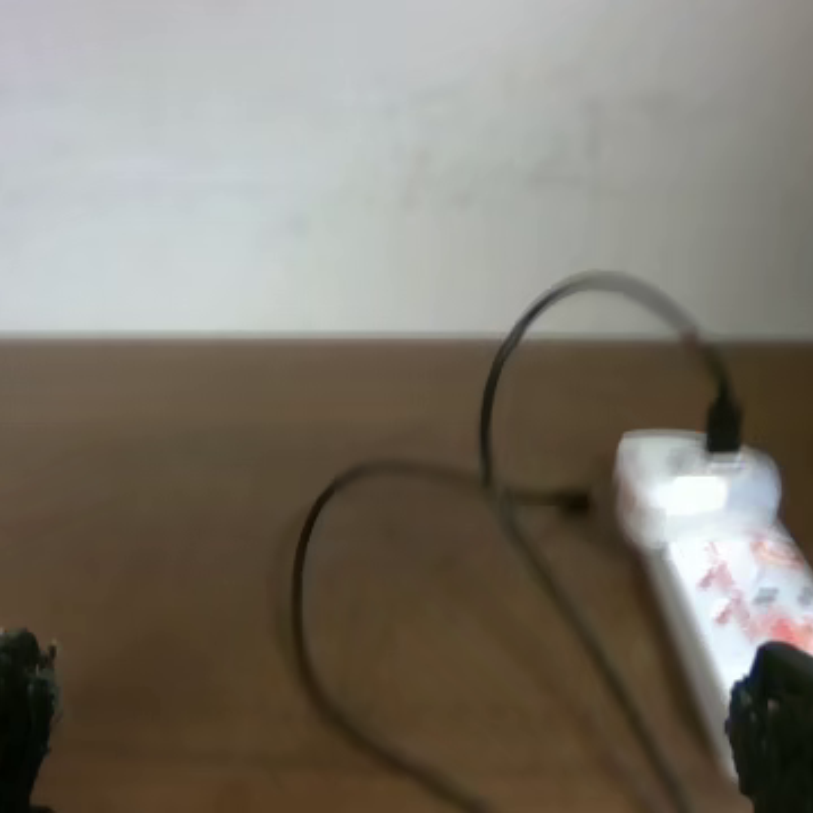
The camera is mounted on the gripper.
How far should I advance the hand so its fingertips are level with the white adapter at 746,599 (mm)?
179 mm

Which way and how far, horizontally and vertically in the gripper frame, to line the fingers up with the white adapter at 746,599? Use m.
0.147 m to the right, 0.135 m down

